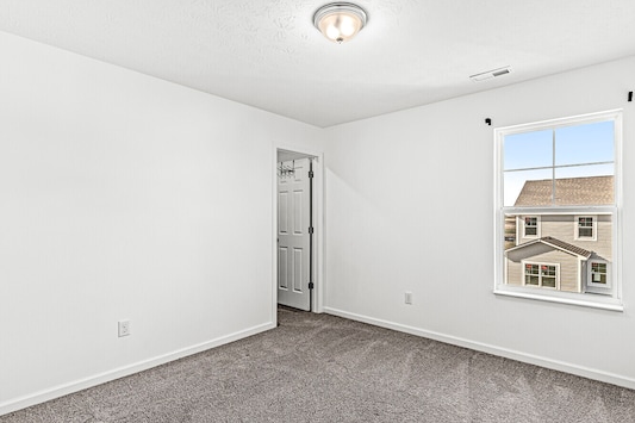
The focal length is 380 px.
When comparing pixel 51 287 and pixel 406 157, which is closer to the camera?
pixel 51 287

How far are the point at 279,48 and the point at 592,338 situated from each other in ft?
10.5

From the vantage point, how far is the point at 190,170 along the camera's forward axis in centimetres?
350

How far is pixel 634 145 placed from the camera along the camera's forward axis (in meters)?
2.76

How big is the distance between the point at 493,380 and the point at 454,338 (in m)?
0.81

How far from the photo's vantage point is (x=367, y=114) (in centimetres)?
436

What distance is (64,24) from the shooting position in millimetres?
2373

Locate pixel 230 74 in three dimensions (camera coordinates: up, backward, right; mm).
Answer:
(1128, -3167, -715)

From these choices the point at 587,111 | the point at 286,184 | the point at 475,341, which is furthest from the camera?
the point at 286,184

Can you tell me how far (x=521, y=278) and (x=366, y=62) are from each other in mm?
2320

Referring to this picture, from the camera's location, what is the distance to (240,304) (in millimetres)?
3918

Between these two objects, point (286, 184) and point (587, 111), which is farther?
point (286, 184)

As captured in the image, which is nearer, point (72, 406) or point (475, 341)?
point (72, 406)

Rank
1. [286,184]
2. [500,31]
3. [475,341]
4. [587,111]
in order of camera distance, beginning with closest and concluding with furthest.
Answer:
[500,31] → [587,111] → [475,341] → [286,184]

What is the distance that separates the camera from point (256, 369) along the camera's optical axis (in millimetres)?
3113

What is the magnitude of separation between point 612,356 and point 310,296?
3159mm

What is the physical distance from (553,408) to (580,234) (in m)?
1.40

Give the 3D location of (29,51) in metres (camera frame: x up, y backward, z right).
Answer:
(1.06, -2.58, -1.92)

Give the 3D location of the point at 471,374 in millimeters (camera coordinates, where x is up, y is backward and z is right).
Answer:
(-1299, -3014, 1224)

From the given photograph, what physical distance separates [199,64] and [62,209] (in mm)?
1446

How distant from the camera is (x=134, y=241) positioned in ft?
10.2

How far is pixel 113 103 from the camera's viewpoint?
9.80 feet

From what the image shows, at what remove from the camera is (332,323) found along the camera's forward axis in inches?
175
